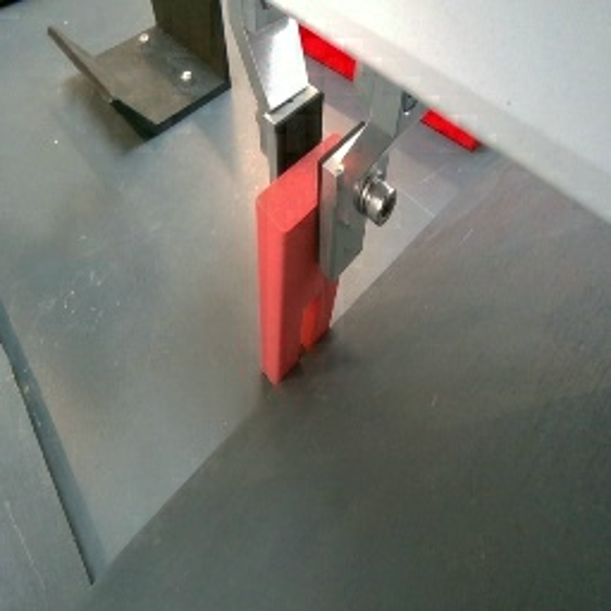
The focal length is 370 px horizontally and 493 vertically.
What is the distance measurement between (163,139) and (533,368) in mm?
297

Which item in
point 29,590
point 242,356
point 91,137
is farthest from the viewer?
point 91,137

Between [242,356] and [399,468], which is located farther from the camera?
[242,356]

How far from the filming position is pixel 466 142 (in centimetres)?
29.2

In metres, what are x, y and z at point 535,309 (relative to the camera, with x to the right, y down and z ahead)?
(0.072, 0.001, 0.113)

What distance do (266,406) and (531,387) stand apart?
126 millimetres

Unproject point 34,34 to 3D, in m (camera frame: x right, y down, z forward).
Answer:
(-0.283, -0.218, 0.396)

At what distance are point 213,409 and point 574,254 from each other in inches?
6.57

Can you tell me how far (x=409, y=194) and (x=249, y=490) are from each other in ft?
0.66

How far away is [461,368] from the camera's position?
0.11m

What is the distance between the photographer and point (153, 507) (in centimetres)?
17.8

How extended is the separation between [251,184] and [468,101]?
0.23 metres

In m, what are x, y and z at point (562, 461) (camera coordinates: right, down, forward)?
(0.053, 0.023, 0.074)

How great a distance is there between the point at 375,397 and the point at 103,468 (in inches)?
5.60

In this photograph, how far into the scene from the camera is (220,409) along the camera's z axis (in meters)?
0.20

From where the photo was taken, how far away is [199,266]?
24.6cm

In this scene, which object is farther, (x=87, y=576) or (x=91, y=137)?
(x=91, y=137)

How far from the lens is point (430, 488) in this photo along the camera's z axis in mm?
89

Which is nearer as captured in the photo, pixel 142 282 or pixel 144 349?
pixel 144 349

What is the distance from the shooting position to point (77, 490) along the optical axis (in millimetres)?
182

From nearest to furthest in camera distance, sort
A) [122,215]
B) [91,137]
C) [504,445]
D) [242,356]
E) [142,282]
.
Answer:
1. [504,445]
2. [242,356]
3. [142,282]
4. [122,215]
5. [91,137]

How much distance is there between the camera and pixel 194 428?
7.70 inches

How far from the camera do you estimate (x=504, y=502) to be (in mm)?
75
